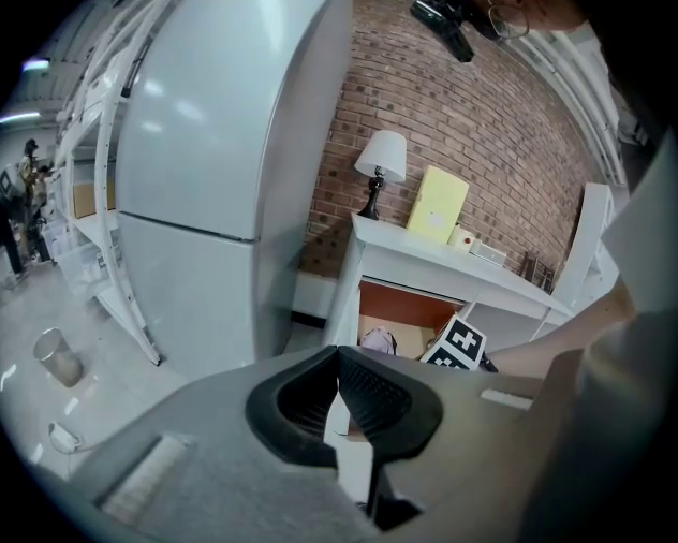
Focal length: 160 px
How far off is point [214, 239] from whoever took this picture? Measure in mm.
238 mm.
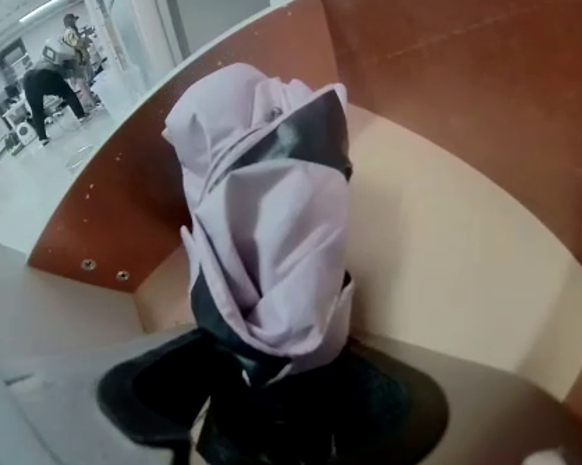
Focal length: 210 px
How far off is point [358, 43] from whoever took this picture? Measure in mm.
110 mm.
